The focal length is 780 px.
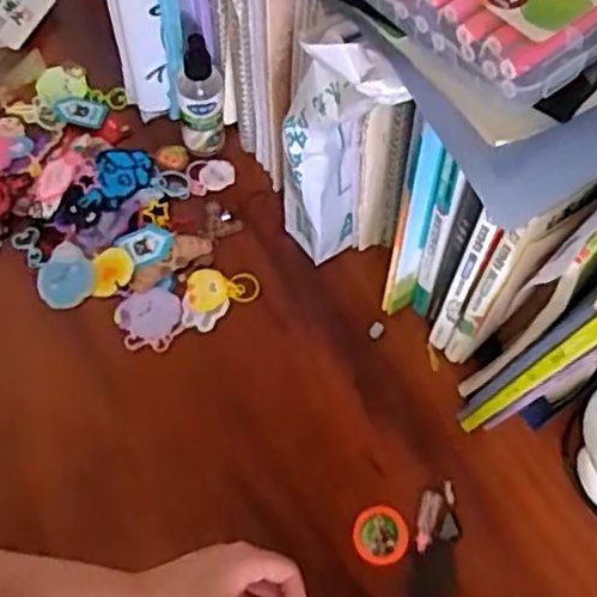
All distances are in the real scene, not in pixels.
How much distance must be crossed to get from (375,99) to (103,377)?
34.5 centimetres

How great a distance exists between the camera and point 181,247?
0.670 metres

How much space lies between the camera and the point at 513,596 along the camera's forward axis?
575mm

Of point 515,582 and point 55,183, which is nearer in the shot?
point 515,582

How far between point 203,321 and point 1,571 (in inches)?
10.17

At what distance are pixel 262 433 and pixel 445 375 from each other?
15.5cm

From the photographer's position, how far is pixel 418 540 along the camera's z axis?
573 millimetres

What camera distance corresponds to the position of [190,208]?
0.687 meters

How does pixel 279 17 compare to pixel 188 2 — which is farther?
pixel 188 2

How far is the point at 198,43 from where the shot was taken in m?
0.594

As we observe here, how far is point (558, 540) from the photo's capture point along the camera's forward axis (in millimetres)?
583

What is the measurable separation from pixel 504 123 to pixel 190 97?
0.334 metres

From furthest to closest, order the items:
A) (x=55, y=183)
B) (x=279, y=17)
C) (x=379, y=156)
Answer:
1. (x=55, y=183)
2. (x=379, y=156)
3. (x=279, y=17)

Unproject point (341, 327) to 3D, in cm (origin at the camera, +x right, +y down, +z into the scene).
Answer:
(3.6, 2.3, 64.3)

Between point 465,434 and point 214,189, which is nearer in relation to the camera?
point 465,434

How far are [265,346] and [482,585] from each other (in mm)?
241

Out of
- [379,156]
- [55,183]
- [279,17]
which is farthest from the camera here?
[55,183]

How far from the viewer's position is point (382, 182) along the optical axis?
23.52 inches

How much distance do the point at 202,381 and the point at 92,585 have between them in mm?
198

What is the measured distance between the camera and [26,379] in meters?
0.668

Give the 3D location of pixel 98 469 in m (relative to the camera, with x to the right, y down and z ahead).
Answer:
(-0.154, 0.131, 0.619)

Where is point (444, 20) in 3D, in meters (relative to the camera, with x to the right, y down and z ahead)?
(0.072, -0.137, 0.371)

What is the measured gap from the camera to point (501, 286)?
1.647 ft
